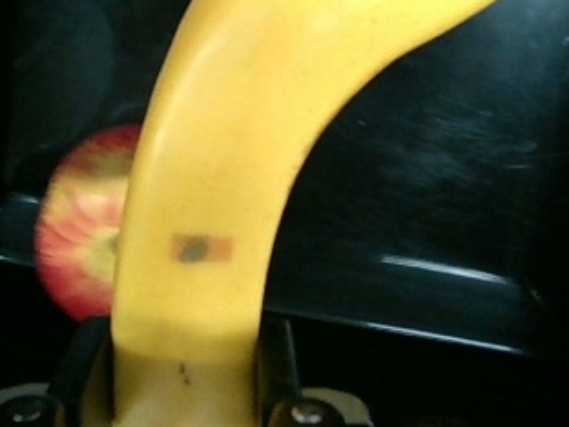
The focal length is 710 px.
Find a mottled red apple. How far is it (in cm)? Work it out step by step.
Location: (86, 247)
Opposite edges: (65, 312), (95, 134)
Span in pixels = √((95 - 65)² + (312 - 134)²) = 181 px
Actual span ≈ 6.7 cm
Distance from the camera = focal length · actual span / span in pixels = 710 · 6.7 / 181 = 26.3 cm
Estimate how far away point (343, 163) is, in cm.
29.7
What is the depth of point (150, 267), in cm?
13.4
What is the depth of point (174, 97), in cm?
12.8
